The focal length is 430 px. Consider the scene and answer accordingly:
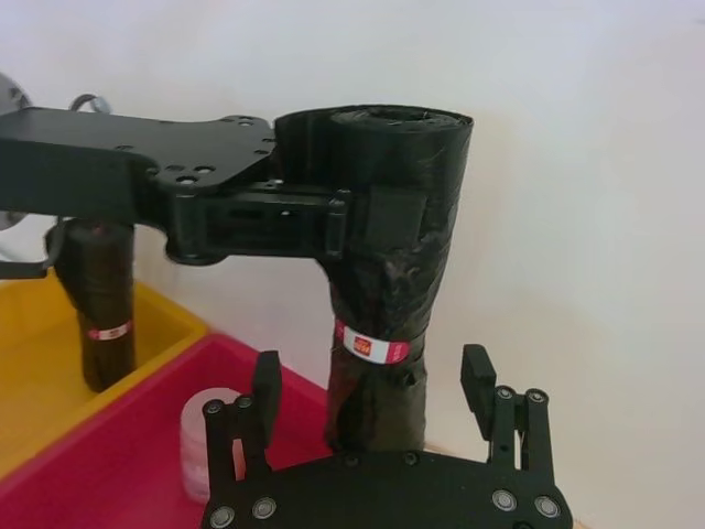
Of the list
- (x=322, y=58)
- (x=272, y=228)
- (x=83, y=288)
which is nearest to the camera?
(x=272, y=228)

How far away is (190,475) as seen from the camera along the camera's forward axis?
31.1cm

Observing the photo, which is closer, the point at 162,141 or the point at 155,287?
the point at 162,141

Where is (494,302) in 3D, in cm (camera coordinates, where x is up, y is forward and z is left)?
(-2.5, 28.1, -9.1)

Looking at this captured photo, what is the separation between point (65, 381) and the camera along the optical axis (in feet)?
1.278

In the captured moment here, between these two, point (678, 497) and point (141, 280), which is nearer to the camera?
point (678, 497)

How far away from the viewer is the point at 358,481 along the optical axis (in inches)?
4.16

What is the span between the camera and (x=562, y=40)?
21.7 centimetres

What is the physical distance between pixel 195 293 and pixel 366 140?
0.322 metres

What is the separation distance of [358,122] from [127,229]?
26.5cm

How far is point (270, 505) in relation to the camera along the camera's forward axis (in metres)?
0.100

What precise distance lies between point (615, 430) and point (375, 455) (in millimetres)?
236

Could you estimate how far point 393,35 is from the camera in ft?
0.809

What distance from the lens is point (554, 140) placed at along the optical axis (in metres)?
0.234

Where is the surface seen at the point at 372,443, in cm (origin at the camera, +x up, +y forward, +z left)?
(-7.7, 18.5, -0.8)

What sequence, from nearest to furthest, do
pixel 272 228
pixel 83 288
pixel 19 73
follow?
pixel 272 228
pixel 83 288
pixel 19 73

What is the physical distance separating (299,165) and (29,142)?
0.081 metres

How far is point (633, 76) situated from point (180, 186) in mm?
218

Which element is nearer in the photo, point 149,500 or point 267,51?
point 267,51

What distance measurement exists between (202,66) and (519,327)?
285 millimetres

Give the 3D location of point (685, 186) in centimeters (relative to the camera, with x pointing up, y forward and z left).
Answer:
(3.9, 21.5, -16.6)

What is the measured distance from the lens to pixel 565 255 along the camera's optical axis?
0.251m

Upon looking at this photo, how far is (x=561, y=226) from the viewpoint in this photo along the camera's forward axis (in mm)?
247
